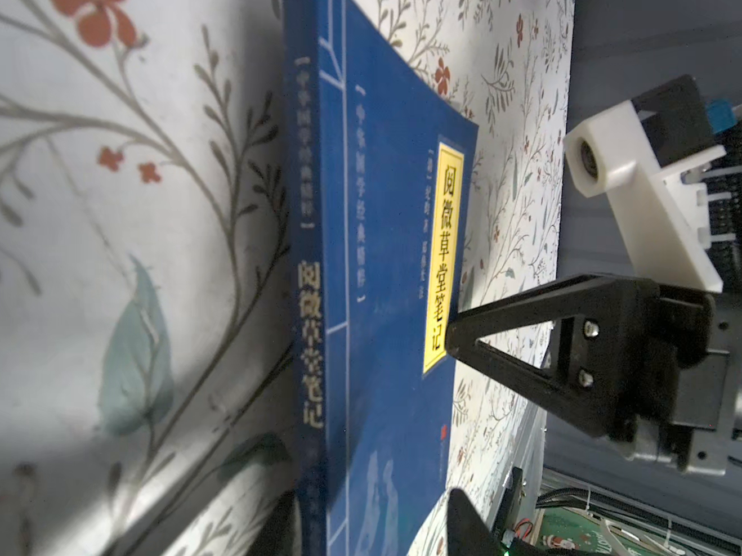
the yellow title label at (448, 175) horizontal side vs hand ... right
tool tip to the yellow title label at (448, 175) along axis ... 10 centimetres
fingertip distance (the book at (380, 145)) ... 9 centimetres
